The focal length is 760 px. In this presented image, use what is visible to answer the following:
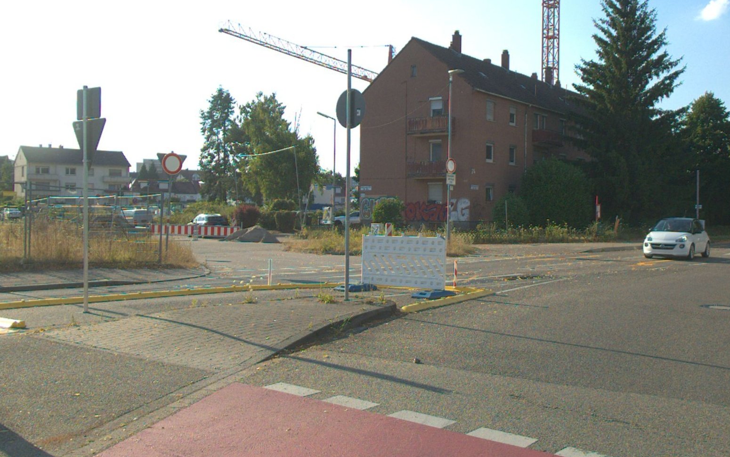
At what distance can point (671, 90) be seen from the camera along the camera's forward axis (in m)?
53.6

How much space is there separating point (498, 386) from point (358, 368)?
1419mm

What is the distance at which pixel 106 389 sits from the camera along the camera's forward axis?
6514 millimetres

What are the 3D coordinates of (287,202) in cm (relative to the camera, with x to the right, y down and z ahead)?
(-631, -201, 6271)

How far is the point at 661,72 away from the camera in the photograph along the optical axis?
53798 mm

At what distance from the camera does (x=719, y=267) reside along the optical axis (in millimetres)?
22731

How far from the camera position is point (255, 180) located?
250 ft

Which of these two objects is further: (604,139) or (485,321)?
(604,139)

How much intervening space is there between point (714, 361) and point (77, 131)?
9330 mm

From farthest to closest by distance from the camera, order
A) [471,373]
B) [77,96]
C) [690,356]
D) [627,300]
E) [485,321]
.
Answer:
[627,300] → [77,96] → [485,321] → [690,356] → [471,373]

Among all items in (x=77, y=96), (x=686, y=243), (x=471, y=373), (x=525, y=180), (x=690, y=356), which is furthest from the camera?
(x=525, y=180)

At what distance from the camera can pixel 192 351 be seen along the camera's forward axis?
327 inches

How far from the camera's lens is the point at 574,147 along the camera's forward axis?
5537 centimetres

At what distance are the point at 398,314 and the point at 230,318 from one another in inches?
106

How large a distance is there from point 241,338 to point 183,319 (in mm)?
1388

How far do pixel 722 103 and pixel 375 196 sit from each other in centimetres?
3915

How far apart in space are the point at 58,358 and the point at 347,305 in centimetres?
427

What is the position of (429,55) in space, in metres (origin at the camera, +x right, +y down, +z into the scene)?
(4.44, -11.34, 52.08)

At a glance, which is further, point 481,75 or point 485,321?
point 481,75

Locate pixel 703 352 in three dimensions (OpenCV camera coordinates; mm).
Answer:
(3833, 1336, 8447)

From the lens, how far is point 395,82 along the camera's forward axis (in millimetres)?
53836

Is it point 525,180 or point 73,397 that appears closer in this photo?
point 73,397

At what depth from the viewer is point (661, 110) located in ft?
182
